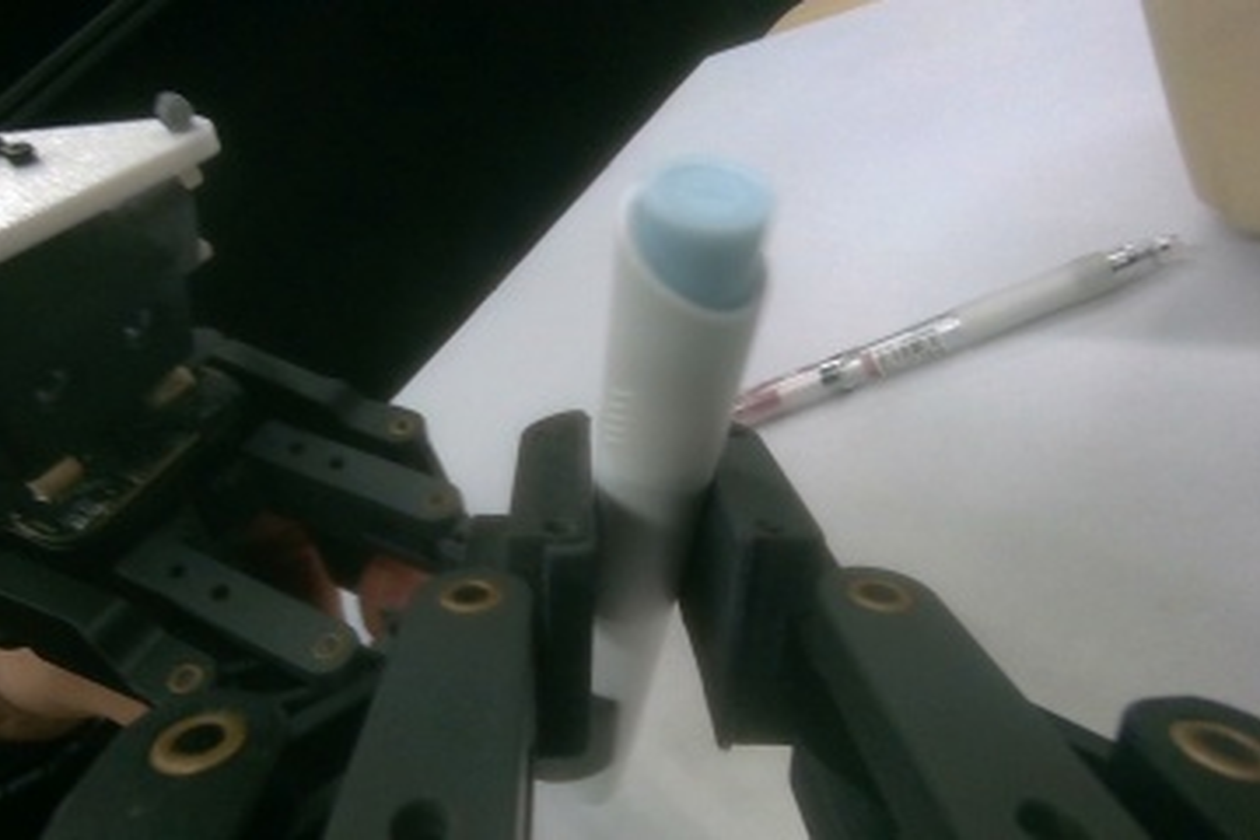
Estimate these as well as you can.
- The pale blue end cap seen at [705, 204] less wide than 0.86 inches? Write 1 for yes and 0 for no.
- 1
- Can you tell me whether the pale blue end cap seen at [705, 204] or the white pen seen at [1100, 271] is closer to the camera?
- The pale blue end cap.
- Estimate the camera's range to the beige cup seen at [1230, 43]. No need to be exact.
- 6 inches.
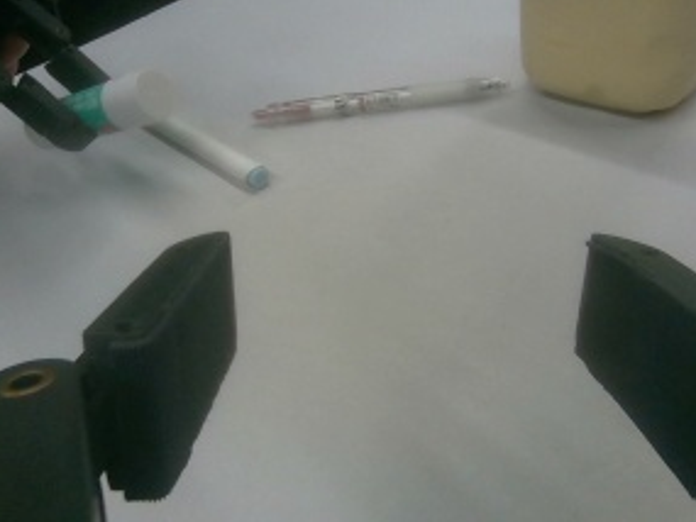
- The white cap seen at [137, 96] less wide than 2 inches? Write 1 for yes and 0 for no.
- 1
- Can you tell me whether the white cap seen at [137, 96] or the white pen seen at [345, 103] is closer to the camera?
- The white cap.
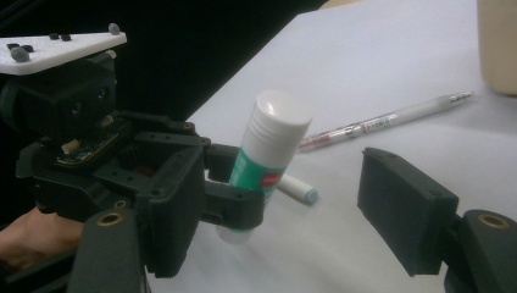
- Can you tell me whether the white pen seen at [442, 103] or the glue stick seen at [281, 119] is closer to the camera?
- The glue stick.
